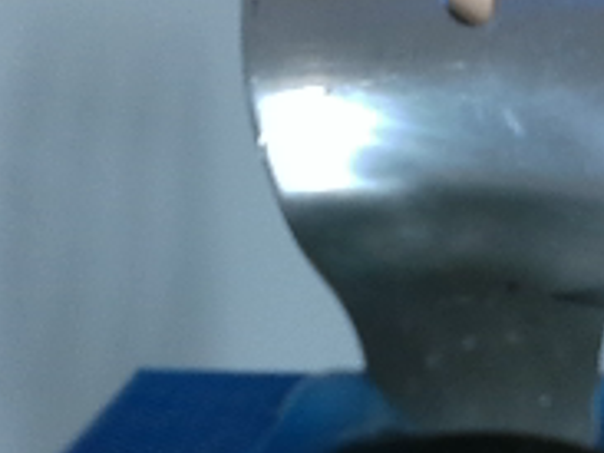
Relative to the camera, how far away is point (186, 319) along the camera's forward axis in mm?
193

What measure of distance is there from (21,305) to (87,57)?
63 mm

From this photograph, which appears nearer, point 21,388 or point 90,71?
point 21,388

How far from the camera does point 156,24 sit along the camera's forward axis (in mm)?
236

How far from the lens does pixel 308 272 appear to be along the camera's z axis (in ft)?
0.666

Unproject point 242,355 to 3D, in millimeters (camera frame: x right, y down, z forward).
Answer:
(-11, 24, 190)

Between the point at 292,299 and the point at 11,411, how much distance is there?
5.5 cm

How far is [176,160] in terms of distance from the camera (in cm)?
21.4

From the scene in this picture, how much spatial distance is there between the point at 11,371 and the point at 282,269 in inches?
2.10

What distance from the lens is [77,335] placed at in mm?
188

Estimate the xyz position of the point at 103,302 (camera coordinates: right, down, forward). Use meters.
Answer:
(-0.037, 0.014, 0.193)

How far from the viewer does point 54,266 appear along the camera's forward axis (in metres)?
0.196

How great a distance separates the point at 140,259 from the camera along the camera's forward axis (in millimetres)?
199

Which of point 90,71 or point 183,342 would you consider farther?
point 90,71

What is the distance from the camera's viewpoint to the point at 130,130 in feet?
0.712

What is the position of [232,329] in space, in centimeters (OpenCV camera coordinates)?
(-1.3, 1.9, 19.3)

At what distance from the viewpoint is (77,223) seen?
20.2 cm

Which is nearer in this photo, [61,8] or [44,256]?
[44,256]

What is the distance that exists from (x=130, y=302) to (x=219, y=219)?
0.085ft

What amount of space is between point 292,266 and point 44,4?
8.6 centimetres
